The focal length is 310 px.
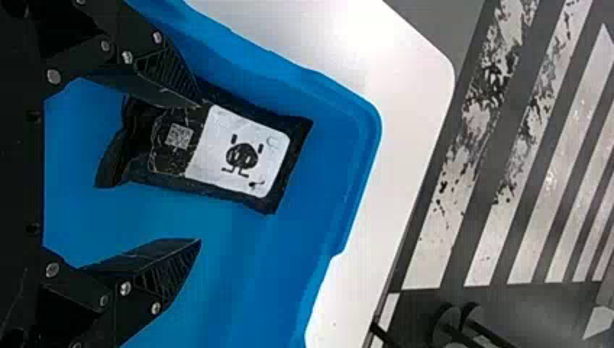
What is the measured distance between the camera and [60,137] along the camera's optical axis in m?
0.196

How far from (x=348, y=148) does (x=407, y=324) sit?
2.020 m

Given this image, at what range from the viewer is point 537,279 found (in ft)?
10.073

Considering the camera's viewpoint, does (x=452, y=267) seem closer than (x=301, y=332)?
No

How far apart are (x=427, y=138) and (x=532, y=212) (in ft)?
9.234

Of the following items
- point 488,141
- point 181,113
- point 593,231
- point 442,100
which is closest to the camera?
point 181,113

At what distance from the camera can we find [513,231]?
8.125ft

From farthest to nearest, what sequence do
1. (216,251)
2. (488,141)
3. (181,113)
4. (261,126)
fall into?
(488,141)
(216,251)
(261,126)
(181,113)

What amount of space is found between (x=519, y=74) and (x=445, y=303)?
1.576m

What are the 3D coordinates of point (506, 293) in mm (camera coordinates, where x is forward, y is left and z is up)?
(2693, -1724, -1049)

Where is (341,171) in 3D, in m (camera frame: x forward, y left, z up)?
(0.252, -0.027, 0.001)

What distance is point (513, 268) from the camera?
8.713ft

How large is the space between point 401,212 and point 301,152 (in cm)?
19.3

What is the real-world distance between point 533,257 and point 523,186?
94.0 cm

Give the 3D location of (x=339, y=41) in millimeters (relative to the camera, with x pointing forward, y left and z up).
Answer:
(292, -30, 123)

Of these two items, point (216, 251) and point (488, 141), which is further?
point (488, 141)

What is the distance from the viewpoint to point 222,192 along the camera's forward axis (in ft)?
0.795

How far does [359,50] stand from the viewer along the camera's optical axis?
30.6cm

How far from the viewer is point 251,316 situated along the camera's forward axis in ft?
0.918

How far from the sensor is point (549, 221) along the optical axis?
2.864 meters

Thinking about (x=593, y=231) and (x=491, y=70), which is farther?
(x=593, y=231)

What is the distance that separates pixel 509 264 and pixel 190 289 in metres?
2.991

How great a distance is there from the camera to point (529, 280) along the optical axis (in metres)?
2.943
